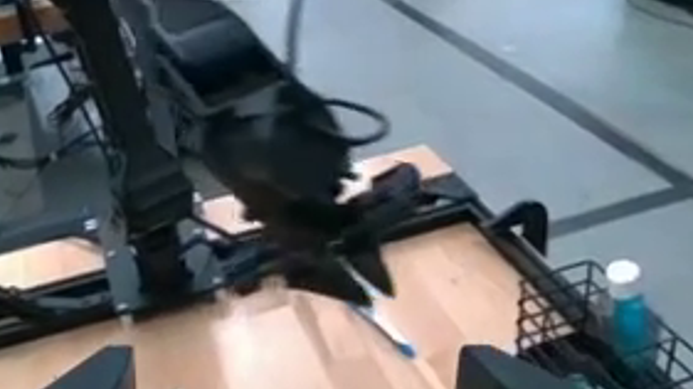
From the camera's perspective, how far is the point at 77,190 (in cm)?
236.8

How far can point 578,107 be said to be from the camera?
10.131ft

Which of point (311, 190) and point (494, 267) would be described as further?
point (494, 267)

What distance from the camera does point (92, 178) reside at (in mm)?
2426

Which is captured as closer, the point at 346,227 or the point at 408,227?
the point at 346,227

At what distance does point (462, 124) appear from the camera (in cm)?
304.3

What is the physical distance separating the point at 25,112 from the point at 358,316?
2.486 m

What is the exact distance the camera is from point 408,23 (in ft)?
12.877

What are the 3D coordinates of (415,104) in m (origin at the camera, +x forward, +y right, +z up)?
(3.189, 0.252, 0.344)

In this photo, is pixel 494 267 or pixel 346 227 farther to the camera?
pixel 494 267

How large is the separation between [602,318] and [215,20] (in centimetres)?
40.6

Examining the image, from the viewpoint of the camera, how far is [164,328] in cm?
84.3

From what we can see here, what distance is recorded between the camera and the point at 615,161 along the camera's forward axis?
2748 millimetres

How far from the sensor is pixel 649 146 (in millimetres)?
2811

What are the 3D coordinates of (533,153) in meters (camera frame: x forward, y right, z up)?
(2.814, 0.614, 0.133)

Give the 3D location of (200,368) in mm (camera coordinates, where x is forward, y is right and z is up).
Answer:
(788, -148, -175)

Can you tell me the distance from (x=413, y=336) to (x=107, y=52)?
1.337 ft

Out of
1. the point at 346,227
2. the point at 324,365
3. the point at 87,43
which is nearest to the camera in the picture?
the point at 346,227

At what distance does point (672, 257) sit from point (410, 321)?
5.480ft

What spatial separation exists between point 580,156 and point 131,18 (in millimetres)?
2351

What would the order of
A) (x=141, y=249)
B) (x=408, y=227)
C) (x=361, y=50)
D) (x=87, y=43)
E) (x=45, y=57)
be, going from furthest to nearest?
1. (x=361, y=50)
2. (x=45, y=57)
3. (x=408, y=227)
4. (x=141, y=249)
5. (x=87, y=43)

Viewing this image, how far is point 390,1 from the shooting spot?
420.5 centimetres

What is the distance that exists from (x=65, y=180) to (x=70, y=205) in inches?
6.65
